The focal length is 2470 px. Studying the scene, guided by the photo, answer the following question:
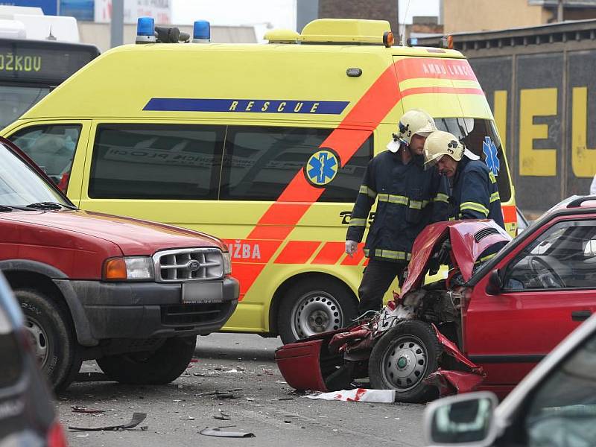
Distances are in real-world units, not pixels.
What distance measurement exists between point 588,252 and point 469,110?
5.93 metres

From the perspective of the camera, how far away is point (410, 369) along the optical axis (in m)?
15.3

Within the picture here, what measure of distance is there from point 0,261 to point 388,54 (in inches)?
215

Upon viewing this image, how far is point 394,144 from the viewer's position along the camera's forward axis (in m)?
17.5

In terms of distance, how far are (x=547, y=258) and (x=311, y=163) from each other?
528 centimetres

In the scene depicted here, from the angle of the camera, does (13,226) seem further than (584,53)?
No

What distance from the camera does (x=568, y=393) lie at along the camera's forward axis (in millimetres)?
5969

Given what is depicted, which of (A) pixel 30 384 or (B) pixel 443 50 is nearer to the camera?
(A) pixel 30 384

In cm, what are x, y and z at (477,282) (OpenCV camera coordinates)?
(104, 34, 1433)

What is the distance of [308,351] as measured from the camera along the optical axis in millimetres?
16109

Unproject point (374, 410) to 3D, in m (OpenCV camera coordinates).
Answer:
(0.46, 1.13, 14.95)

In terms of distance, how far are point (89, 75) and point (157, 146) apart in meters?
0.86

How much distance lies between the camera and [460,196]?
16656 mm

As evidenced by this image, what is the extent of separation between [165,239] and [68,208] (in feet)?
5.05

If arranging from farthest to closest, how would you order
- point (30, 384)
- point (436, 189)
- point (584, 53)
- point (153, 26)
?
point (584, 53) → point (153, 26) → point (436, 189) → point (30, 384)

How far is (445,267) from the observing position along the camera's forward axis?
1736 centimetres

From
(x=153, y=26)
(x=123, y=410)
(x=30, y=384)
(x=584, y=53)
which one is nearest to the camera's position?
(x=30, y=384)

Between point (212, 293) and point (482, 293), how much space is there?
2088 mm

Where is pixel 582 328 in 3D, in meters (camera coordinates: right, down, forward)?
(0.69, 0.26, 5.99)

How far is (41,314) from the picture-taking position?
48.1 feet

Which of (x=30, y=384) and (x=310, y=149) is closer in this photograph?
(x=30, y=384)

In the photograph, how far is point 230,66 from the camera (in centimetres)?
1977

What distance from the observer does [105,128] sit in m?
20.0
